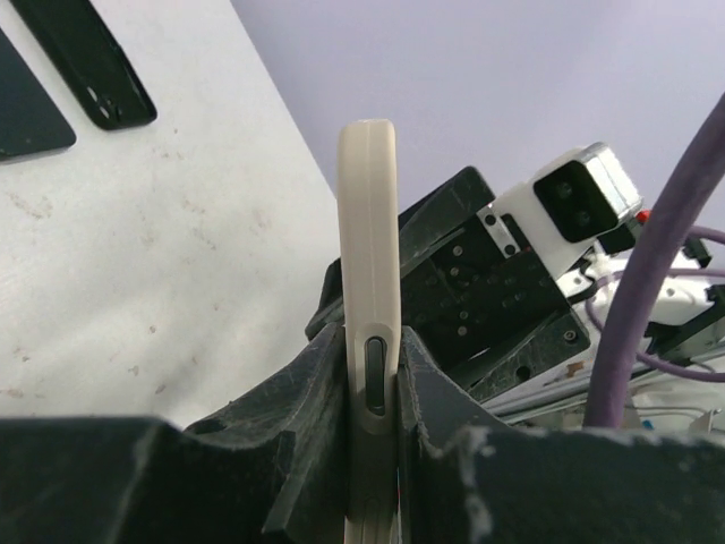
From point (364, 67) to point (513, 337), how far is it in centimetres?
63.7

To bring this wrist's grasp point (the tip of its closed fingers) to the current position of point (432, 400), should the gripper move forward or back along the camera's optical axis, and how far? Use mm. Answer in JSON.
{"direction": "back", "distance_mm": 64}

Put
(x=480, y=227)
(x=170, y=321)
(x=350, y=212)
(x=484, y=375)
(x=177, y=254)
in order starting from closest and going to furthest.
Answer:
1. (x=350, y=212)
2. (x=484, y=375)
3. (x=480, y=227)
4. (x=170, y=321)
5. (x=177, y=254)

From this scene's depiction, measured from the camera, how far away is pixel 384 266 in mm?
100

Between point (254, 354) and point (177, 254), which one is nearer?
point (177, 254)

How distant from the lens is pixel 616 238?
249 mm

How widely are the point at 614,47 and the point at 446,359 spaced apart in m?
0.66

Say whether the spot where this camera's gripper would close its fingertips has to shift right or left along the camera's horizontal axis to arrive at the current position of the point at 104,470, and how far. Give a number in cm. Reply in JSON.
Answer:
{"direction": "left", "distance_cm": 2.0}

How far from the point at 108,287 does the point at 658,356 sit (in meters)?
0.52

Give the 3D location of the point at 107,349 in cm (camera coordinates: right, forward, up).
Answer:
(-16.8, 32.9, -5.1)

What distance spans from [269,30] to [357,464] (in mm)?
821

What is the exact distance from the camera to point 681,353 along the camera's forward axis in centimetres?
49.4

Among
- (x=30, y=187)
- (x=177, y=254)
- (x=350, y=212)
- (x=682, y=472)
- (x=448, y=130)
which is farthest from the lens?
(x=448, y=130)

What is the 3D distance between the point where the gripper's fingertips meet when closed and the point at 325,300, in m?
0.11

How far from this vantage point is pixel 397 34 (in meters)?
0.76

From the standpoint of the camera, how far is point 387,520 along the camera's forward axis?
106mm

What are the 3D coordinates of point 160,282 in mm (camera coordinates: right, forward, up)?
(-159, 395, -9)

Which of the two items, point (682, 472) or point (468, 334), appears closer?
point (682, 472)

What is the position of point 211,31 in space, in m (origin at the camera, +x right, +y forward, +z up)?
(-0.195, 0.645, 0.311)

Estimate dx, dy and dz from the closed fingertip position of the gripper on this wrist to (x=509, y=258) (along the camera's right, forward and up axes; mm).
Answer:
(77, 115, 26)

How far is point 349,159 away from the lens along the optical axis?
9.7cm

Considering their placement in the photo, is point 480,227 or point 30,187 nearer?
point 480,227

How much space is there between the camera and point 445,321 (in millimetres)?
280

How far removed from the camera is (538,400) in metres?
0.87

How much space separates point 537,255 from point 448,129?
577 mm

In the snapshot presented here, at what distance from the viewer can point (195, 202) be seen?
0.48 m

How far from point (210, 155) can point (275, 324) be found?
19.2cm
